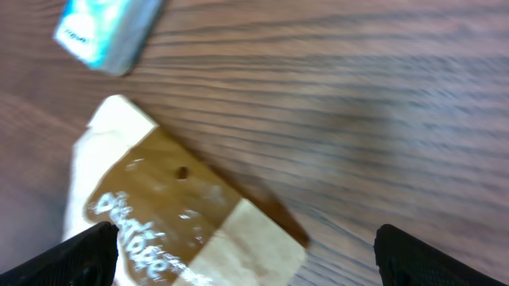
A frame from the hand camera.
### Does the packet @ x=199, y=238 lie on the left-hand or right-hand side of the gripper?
Looks like left.

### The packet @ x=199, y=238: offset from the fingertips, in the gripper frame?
Move the gripper 1.2 inches to the left, 1.6 inches down and 1.5 inches forward.

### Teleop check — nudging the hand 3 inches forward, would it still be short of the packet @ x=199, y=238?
no

